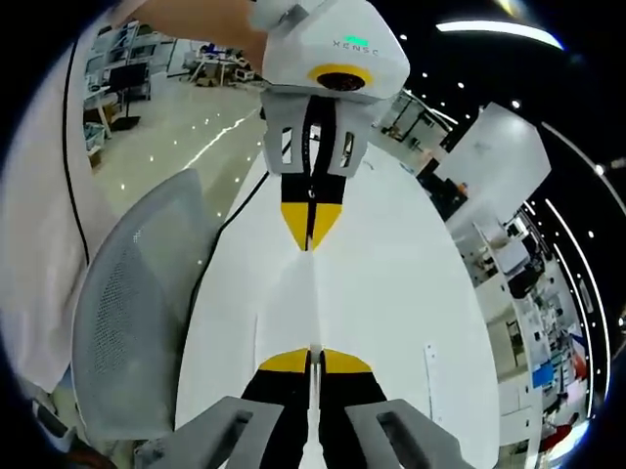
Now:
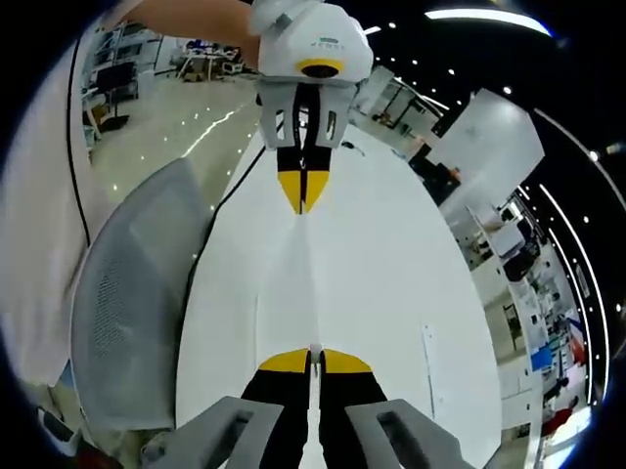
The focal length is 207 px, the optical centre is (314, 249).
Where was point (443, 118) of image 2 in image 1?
[452, 133]
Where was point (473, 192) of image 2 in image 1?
[480, 208]
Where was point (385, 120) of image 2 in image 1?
[394, 133]
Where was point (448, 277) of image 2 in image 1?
[453, 295]
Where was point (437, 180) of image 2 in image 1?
[444, 195]
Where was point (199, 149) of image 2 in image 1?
[208, 156]
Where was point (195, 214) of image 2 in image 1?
[201, 226]
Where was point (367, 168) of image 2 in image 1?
[375, 183]
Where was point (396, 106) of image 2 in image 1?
[405, 118]
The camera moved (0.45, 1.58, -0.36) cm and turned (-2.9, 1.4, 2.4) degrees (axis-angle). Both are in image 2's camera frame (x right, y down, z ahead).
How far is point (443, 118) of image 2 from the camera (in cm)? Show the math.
In image 1: (452, 133)
Lens distortion: too large to triangulate
Estimated depth ≈ 251.2 cm
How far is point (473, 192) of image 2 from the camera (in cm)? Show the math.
In image 1: (480, 208)
Lens distortion: too large to triangulate
Estimated depth ≈ 202.3 cm
